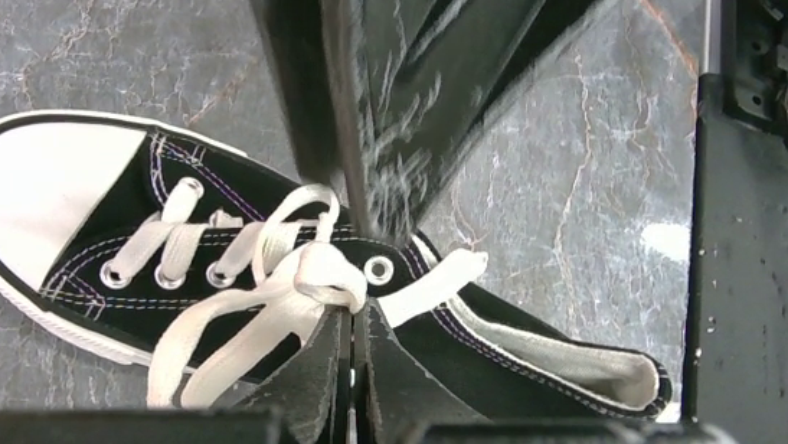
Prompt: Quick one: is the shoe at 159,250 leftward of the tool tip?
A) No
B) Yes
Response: B

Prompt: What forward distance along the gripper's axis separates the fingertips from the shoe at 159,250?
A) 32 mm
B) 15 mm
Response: A

